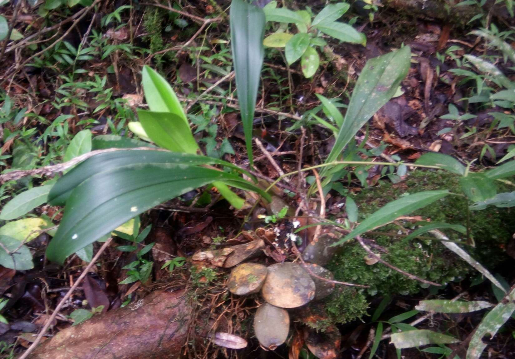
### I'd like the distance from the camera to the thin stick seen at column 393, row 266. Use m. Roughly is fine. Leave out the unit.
0.50

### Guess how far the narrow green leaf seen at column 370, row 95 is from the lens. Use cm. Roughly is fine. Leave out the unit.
56

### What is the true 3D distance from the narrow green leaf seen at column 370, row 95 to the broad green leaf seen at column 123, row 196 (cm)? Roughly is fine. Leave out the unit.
36

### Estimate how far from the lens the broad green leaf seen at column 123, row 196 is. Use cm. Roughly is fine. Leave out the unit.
42

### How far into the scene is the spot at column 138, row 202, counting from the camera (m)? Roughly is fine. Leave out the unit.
0.42

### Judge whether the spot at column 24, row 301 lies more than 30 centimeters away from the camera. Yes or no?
Yes.

